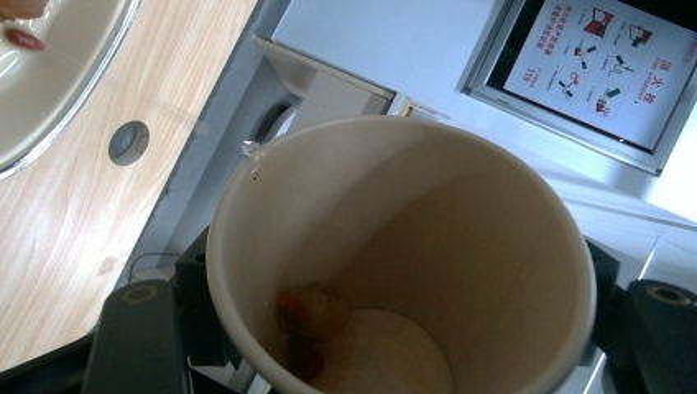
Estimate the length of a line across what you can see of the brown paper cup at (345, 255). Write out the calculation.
Real size ≈ 7.3 cm
Opposite edges: (207, 255), (589, 255)
Size in pixels = 589 − 207 = 382 px
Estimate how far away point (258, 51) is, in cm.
160.7
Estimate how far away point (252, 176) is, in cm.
8.1
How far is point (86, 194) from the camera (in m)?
0.339
